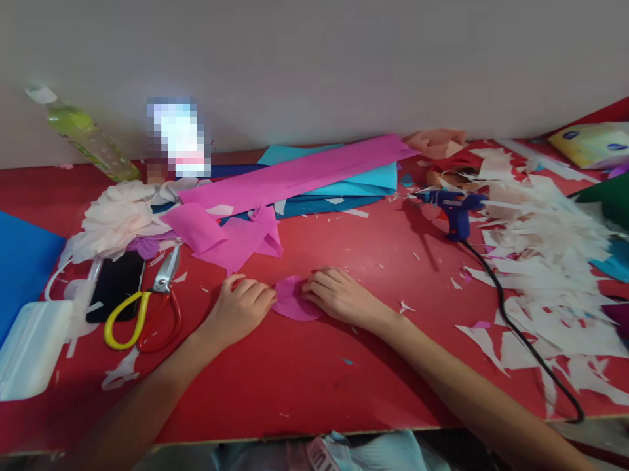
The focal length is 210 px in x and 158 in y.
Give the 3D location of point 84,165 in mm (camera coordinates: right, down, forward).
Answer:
(-557, -233, 384)

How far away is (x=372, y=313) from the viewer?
11.47 inches

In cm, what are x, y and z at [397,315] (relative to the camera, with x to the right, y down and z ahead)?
(10.4, 13.9, 30.4)

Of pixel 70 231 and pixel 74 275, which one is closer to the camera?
pixel 74 275

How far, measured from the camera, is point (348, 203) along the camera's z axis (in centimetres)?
45.9

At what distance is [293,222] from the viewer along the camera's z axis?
0.405m

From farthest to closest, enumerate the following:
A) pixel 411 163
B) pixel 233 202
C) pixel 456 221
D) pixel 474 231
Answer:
pixel 411 163, pixel 474 231, pixel 456 221, pixel 233 202

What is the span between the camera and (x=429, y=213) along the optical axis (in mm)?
478

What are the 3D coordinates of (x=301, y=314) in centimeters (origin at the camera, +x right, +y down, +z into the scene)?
(-2.0, 15.7, 31.0)

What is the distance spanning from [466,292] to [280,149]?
49.7 centimetres

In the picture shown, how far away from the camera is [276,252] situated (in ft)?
1.176

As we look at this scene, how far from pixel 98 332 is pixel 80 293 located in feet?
0.279

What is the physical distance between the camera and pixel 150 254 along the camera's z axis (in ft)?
0.982

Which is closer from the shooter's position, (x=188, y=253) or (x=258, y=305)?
(x=258, y=305)

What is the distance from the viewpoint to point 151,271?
29.3cm

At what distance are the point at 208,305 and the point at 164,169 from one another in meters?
0.409

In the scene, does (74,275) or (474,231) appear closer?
(74,275)

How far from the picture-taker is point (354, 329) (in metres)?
0.321

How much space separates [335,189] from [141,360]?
0.503 meters

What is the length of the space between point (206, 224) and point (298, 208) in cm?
18.7

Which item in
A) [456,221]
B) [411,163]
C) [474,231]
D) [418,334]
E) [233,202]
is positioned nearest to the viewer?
[418,334]

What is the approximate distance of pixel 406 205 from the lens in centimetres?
48.4

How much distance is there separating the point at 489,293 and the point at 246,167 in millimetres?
520
